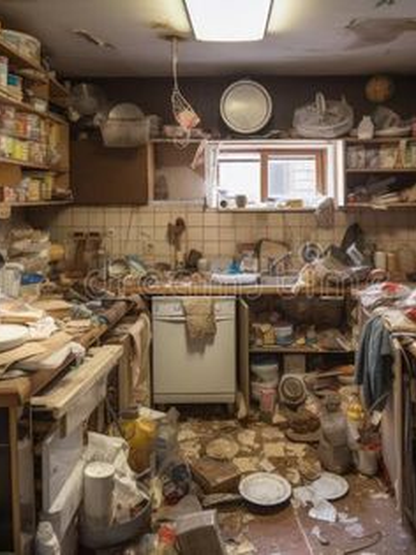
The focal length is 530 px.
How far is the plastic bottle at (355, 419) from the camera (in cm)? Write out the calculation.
Opposite edges: (355, 395), (355, 448)
Real size ~ 28.4 cm
Size in pixels = 448 - 395 = 53 px
Distance = focal length * real size / size in pixels = 530 * 28.4 / 53 = 284.0 cm
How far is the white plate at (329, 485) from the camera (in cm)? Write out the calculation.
Opposite edges: (309, 486), (349, 486)
Real size ~ 20.4 cm
Size in pixels = 349 - 309 = 40 px
Distance = focal length * real size / size in pixels = 530 * 20.4 / 40 = 270.3 cm
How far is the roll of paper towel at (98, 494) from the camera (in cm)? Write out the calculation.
Opposite edges: (99, 461), (96, 527)
Real size ~ 23.9 cm
Size in pixels = sqrt((99 - 96)**2 + (527 - 461)**2) = 66 px
Distance = focal length * real size / size in pixels = 530 * 23.9 / 66 = 191.9 cm
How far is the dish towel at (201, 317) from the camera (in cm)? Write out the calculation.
Opposite edges: (199, 296), (199, 339)
Real size ~ 27.7 cm
Size in pixels = 339 - 296 = 43 px
Distance = focal length * real size / size in pixels = 530 * 27.7 / 43 = 341.4 cm
